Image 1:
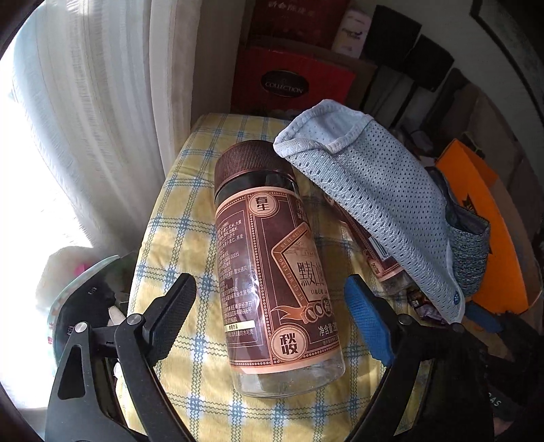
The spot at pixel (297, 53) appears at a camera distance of 378 mm.
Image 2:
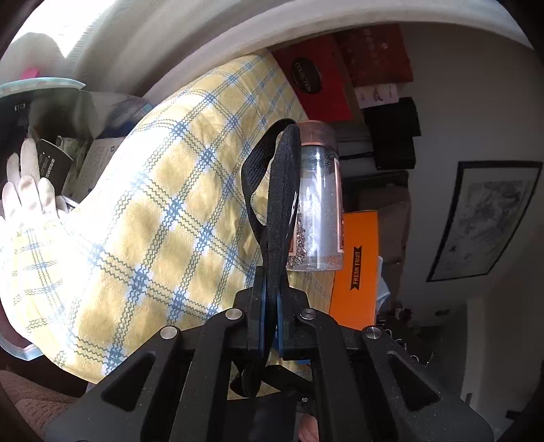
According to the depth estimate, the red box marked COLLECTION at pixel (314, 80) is 459 mm from the camera.
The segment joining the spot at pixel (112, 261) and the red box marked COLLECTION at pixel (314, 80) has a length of 577 mm.
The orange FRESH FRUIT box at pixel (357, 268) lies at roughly 396 mm from the camera.
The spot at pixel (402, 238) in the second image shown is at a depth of 1256 mm.
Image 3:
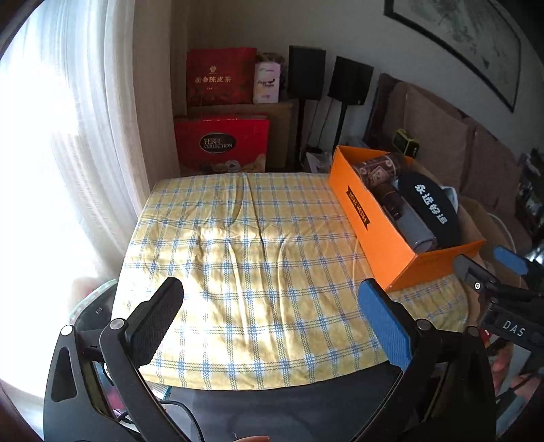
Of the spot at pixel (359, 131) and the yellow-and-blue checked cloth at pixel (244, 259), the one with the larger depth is the spot at pixel (359, 131).
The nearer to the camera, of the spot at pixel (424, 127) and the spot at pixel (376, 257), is the spot at pixel (376, 257).
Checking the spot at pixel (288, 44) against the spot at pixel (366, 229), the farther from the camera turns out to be the spot at pixel (288, 44).
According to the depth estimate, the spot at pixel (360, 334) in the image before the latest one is 67 mm from the camera.
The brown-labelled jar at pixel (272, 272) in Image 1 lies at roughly 97 mm from the camera.
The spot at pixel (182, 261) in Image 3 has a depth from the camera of 288 mm.
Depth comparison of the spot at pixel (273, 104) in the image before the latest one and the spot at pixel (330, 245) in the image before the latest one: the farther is the spot at pixel (273, 104) in the image before the latest one.
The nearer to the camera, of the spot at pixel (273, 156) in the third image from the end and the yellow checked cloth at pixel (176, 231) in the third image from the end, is the spot at pixel (273, 156) in the third image from the end.
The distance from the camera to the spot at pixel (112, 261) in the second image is 80 mm.
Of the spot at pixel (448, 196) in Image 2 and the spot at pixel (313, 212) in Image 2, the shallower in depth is the spot at pixel (313, 212) in Image 2.
